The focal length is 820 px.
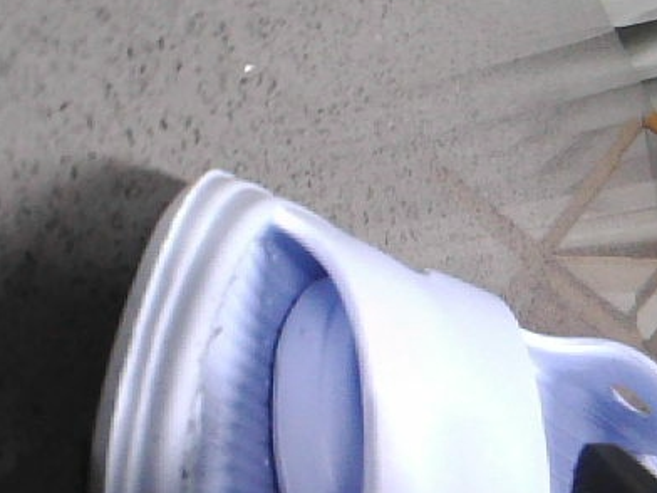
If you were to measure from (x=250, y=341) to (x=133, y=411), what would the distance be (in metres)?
0.03

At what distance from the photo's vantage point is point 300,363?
0.14 meters

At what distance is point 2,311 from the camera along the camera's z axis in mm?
148

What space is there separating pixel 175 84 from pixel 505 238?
0.24 m

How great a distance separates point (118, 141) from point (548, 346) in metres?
0.11

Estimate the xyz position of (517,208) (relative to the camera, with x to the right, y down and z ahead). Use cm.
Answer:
(9.9, -2.0, 43.2)

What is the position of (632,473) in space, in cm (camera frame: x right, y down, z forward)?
(3.8, 2.8, 10.3)

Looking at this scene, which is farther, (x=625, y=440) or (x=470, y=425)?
(x=625, y=440)

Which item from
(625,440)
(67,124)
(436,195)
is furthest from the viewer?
(436,195)

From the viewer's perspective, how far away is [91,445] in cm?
11.0

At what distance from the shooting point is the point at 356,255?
0.458ft

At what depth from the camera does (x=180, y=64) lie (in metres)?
0.20

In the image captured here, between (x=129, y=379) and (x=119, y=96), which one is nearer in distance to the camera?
(x=129, y=379)

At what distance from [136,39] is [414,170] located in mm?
152

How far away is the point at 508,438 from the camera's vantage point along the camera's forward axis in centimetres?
14.3

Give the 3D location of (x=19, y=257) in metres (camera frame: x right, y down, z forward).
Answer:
(-0.056, 0.002, 0.153)

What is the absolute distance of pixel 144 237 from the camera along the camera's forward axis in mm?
182

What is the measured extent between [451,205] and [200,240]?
0.23 meters

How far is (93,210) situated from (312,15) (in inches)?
4.84

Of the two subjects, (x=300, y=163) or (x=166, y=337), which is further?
(x=300, y=163)

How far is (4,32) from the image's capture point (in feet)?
0.52

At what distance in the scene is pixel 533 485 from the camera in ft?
0.47

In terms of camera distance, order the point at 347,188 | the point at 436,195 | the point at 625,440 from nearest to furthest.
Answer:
the point at 625,440, the point at 347,188, the point at 436,195
